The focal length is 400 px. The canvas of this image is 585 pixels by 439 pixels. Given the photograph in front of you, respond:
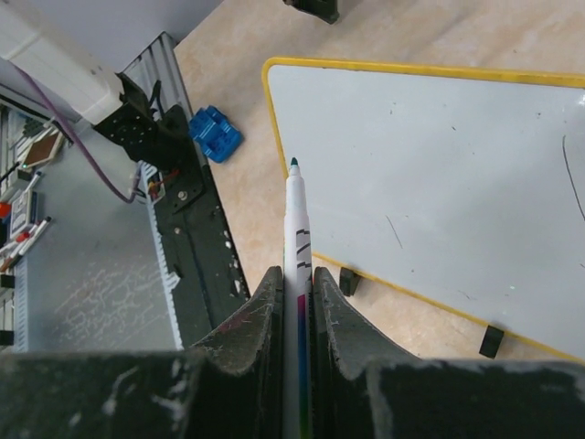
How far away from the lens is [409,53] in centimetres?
47.0

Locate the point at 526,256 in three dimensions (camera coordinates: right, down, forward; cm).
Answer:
(16.1, 2.5, 26.1)

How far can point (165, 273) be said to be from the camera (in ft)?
1.92

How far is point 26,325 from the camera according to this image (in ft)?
2.44

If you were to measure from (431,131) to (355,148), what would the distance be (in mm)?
68

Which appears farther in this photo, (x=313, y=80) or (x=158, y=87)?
(x=158, y=87)

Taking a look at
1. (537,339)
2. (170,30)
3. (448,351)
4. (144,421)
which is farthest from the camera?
(170,30)

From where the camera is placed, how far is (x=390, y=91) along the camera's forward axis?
260 millimetres

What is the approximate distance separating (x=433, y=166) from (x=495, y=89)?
0.07 m

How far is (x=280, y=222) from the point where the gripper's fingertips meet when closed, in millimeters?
357

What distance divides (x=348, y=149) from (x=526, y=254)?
150mm

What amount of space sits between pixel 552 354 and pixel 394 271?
0.14m

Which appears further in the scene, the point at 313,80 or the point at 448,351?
the point at 448,351

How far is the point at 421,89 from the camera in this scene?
0.24 metres

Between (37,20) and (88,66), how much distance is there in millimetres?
65

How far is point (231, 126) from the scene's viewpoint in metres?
0.57

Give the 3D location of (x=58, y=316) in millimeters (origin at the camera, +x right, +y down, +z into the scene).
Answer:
(-402, 168, 697)

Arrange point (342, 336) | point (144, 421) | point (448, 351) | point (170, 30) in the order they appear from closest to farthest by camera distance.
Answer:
point (144, 421)
point (342, 336)
point (448, 351)
point (170, 30)

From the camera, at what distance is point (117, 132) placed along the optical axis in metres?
0.54

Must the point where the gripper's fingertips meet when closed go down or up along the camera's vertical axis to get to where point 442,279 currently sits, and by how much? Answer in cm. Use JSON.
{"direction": "down", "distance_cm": 2.9}

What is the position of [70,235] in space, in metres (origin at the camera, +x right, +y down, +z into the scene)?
(-0.412, 0.030, 0.753)

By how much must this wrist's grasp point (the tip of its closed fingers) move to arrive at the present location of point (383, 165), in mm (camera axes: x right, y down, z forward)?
(66, -62, 151)

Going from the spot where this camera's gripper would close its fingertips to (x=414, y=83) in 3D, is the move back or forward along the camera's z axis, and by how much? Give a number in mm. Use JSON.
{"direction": "forward", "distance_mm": 96}

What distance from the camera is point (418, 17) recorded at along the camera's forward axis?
1.570 feet

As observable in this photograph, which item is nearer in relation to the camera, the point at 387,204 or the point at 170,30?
the point at 387,204

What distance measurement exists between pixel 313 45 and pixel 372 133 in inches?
13.03

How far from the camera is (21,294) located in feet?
2.58
